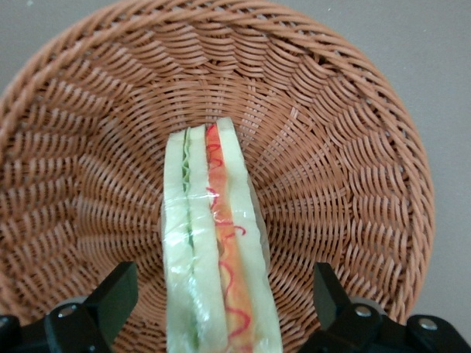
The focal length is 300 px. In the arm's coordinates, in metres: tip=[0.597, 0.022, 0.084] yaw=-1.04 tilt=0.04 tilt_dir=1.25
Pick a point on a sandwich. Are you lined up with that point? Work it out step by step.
Sandwich: at (216, 251)
Going straight down, the gripper lands at: (227, 267)
Offset right in the picture ~ -0.004 m
Offset up in the picture ~ 0.015 m
Picture right, in the arm's axes = (cos(yaw), sin(yaw)) = (cos(-1.04), sin(-1.04)) = (0.506, -0.862)
Picture up, in the arm's axes = (-sin(yaw), cos(yaw)) = (0.862, 0.506)
Move = offset right * picture right + offset up * picture up = -0.004 * (0.506, -0.862) + 0.015 * (0.862, 0.506) = (0.011, 0.011) m
Goal = tip + move = (0.597, 0.022) + (0.011, 0.011) = (0.608, 0.033) m
Distance to move = sqrt(0.011**2 + 0.011**2) = 0.016 m
Lined up (within 0.02 m)? 0.016 < 0.02, so yes
